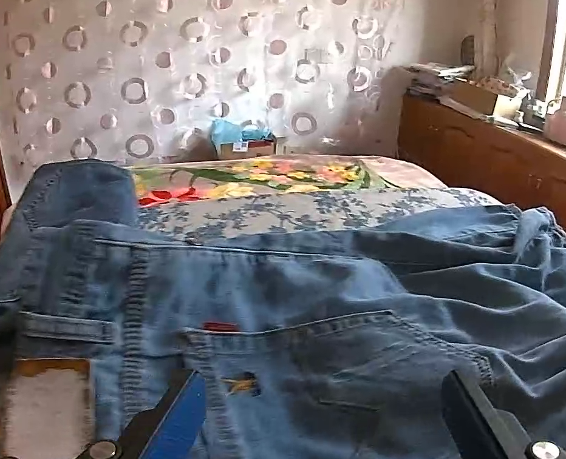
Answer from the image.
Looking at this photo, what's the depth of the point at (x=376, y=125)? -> 219.7 centimetres
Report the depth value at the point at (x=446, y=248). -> 31.1 centimetres
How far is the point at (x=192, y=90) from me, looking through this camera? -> 186.7 centimetres
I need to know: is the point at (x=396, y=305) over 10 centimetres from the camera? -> yes
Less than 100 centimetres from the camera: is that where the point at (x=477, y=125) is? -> no
